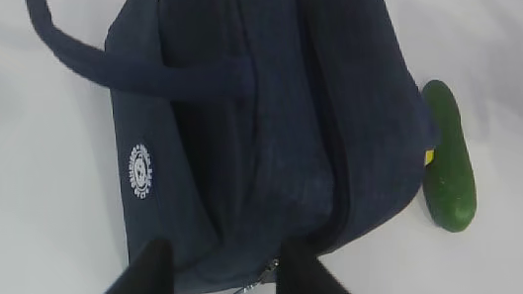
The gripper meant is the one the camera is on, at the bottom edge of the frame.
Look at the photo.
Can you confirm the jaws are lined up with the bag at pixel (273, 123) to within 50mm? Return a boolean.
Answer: true
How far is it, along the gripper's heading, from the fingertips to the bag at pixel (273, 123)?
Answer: Along where the gripper points, the separation between its tips and the bag at pixel (273, 123) is 9.8cm.
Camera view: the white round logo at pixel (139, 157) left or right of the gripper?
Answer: To line up with the white round logo at pixel (139, 157), the gripper must shift left.
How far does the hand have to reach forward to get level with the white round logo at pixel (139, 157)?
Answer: The fingertips would draw even with the white round logo at pixel (139, 157) after a forward move of 18.6cm.
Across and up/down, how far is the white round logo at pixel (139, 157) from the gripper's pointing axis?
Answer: The alignment correction needed for the white round logo at pixel (139, 157) in the gripper's own frame is 5.3cm left and 4.3cm down.
